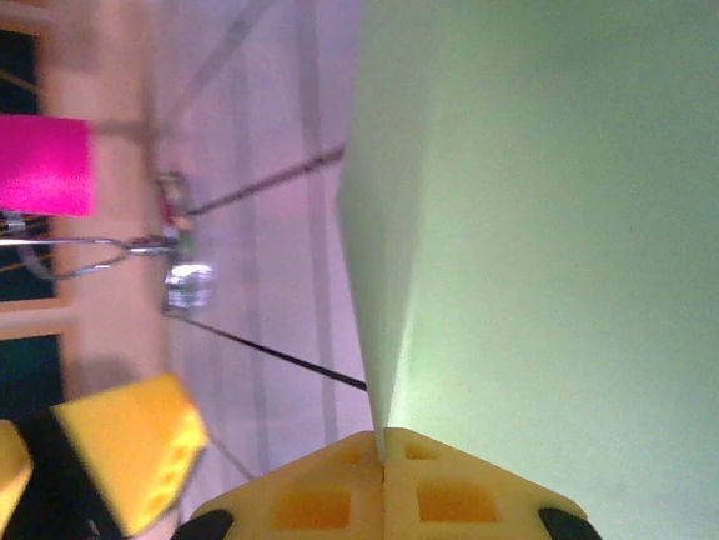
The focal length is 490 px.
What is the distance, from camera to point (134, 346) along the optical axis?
0.627 metres

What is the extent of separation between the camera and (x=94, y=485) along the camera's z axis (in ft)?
0.611

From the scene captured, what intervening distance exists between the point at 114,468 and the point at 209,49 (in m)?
0.304

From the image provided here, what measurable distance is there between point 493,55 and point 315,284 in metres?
0.140

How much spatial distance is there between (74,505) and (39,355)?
0.469 metres

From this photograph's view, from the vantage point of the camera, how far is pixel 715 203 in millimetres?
93

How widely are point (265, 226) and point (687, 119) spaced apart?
0.234 m

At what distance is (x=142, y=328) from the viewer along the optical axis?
63.2cm

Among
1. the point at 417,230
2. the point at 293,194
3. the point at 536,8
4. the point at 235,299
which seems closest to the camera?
the point at 536,8

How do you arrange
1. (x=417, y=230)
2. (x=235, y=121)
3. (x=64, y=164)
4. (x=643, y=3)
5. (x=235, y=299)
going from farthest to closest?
(x=64, y=164) → (x=235, y=299) → (x=235, y=121) → (x=417, y=230) → (x=643, y=3)

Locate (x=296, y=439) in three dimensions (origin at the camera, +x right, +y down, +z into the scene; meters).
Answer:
(-0.036, 0.096, 0.279)

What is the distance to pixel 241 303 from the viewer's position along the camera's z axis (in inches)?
13.64

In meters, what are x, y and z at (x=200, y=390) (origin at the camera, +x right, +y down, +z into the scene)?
(-0.153, 0.116, 0.474)

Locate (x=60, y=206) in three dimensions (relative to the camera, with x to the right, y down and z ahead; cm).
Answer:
(-24.1, -5.1, 40.0)

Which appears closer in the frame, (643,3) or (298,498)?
(298,498)

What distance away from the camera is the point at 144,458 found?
0.591ft

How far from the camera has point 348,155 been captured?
209 millimetres

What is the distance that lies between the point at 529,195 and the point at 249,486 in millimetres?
100

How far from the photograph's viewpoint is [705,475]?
9.8 centimetres

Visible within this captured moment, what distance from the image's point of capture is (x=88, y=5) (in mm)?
610

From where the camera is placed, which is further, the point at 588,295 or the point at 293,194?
the point at 293,194

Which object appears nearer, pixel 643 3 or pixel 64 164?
pixel 643 3

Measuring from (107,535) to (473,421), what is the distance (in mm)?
145
